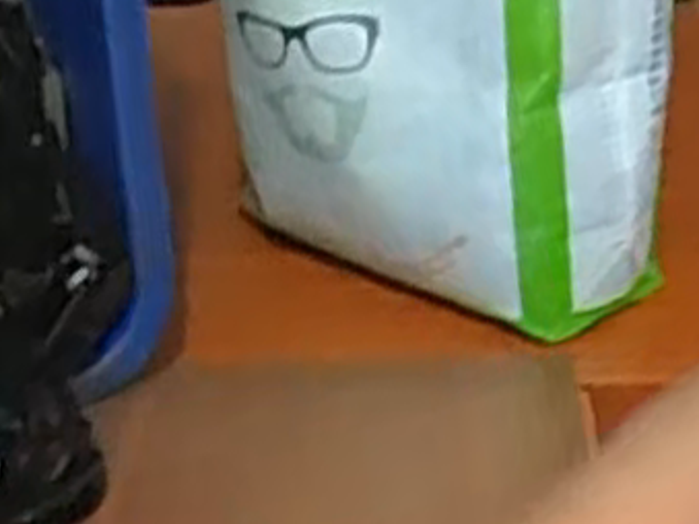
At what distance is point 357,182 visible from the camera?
706mm

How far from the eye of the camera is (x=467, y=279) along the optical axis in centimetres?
70.4

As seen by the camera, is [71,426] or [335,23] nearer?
[71,426]

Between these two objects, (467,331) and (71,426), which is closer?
(71,426)

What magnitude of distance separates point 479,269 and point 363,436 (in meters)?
0.099

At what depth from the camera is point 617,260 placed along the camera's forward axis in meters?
0.711

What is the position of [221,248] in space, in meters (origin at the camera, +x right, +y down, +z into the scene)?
(-0.061, -0.007, 0.769)

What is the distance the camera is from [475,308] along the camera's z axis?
70.9 cm

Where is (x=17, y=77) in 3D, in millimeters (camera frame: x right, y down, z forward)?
(-139, -78, 677)

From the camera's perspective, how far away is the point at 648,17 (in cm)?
68.6

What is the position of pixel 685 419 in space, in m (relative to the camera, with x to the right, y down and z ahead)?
(0.083, 0.039, 0.389)

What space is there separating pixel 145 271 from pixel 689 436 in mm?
318

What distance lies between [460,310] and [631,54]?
137 mm

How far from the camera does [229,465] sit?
62.4 centimetres

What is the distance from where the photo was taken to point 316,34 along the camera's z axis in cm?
69.5

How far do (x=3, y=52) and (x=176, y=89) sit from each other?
0.916 feet

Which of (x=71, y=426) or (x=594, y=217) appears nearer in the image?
(x=71, y=426)

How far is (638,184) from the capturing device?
71.0cm

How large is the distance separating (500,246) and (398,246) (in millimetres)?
48

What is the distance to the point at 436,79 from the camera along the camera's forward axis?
69.8cm

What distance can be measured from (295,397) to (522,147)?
14.4 centimetres
